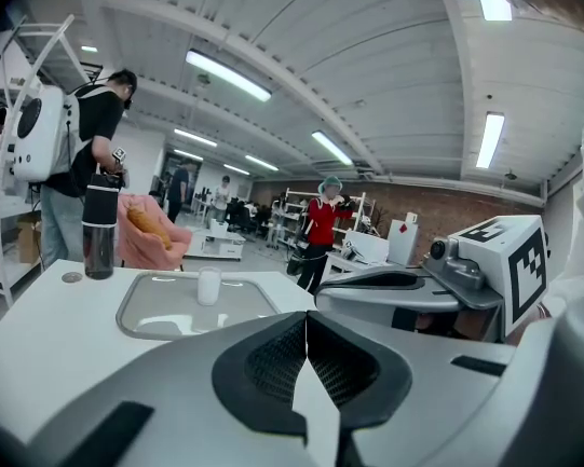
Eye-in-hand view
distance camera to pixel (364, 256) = 1.34m
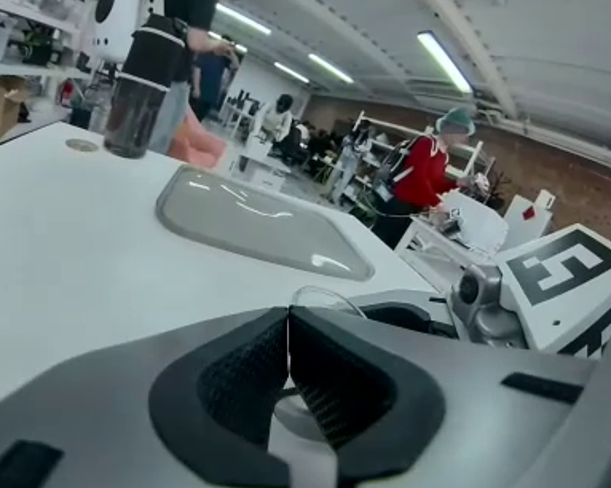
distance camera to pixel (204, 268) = 0.25m
